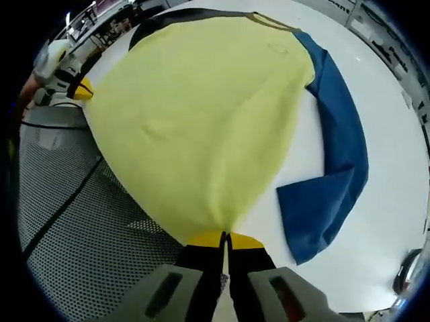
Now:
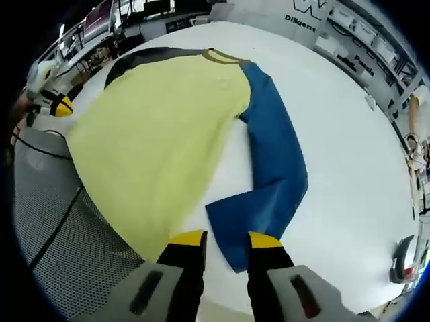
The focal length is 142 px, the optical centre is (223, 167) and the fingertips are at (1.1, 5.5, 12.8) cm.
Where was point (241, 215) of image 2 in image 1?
[317, 202]
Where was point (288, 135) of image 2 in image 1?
[353, 117]
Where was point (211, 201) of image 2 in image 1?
[284, 184]
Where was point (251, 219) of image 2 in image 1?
[327, 206]
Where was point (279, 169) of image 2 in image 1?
[349, 154]
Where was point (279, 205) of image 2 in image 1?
[347, 194]
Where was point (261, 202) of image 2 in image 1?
[336, 189]
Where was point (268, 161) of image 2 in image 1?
[341, 143]
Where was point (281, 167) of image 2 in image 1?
[350, 152]
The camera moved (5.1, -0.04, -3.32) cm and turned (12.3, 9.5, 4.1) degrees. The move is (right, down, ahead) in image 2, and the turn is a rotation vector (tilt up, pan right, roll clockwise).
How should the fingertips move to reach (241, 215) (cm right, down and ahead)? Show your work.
Same point in image 1: (317, 202)
Lens distortion: too large to triangulate
Estimated depth ≈ 14.4 cm
Right of the camera ≈ 1.9 cm
Down from the camera ≈ 5.1 cm
From the fingertips = (right, down, depth) - fingertips = (1.9, 5.1, 14.4) - (1.1, 5.5, 12.8) = (0.8, -0.4, 1.6) cm
Would the fingertips close on that exact spot? no
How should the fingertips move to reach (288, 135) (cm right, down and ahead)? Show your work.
Same point in image 1: (353, 117)
Lens distortion: too large to triangulate
Estimated depth ≈ 19.1 cm
Right of the camera ≈ 9.7 cm
Down from the camera ≈ -4.8 cm
From the fingertips = (right, down, depth) - fingertips = (9.7, -4.8, 19.1) - (1.1, 5.5, 12.8) = (8.6, -10.3, 6.3) cm
Would the fingertips close on that exact spot? no
